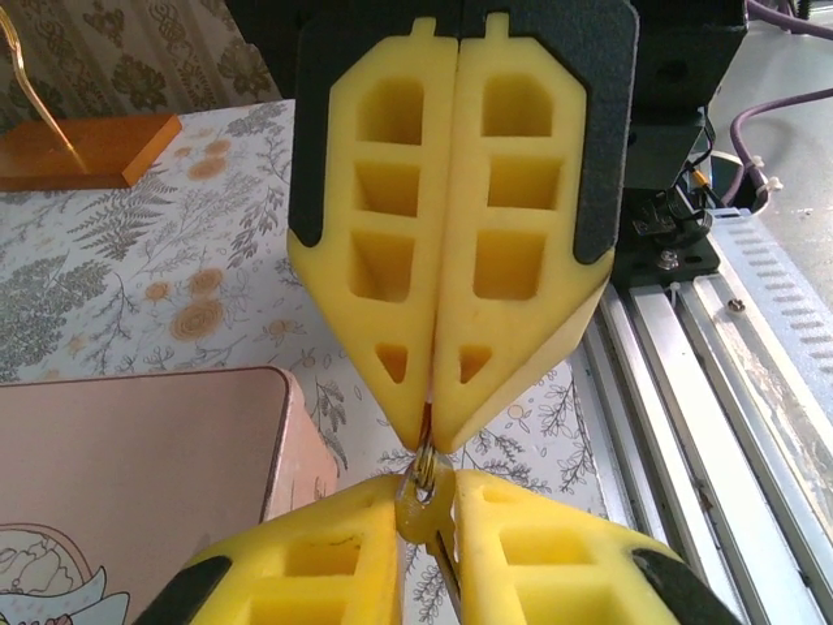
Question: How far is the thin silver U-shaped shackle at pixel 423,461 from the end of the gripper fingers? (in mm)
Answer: 16 millimetres.

